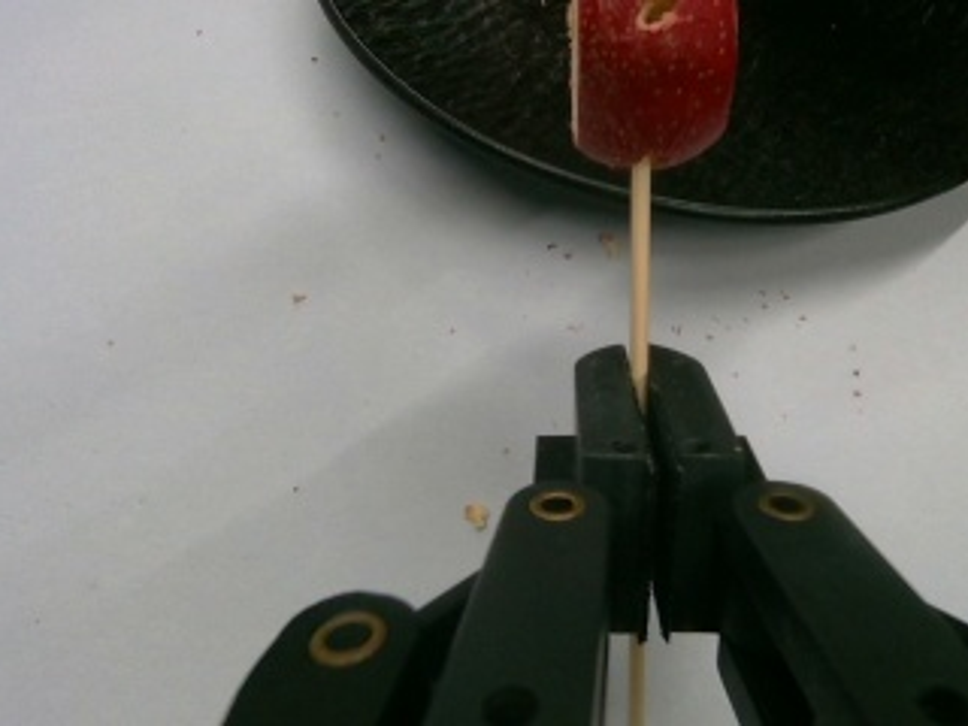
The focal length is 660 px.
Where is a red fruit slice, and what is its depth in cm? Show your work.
Location: (651, 52)
Edge pixels: (573, 84), (733, 84)
Size in pixels = 733 - 573 = 160 px
Real size ~ 2.2 cm
Distance from the camera = focal length * real size / size in pixels = 660 * 2.2 / 160 = 9.1 cm
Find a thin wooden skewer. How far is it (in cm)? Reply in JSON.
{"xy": [639, 195], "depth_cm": 9.4}
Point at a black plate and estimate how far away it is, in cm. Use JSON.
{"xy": [887, 92], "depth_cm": 17.8}
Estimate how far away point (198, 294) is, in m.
0.140
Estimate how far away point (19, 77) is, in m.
0.163
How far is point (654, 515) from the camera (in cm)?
8.2
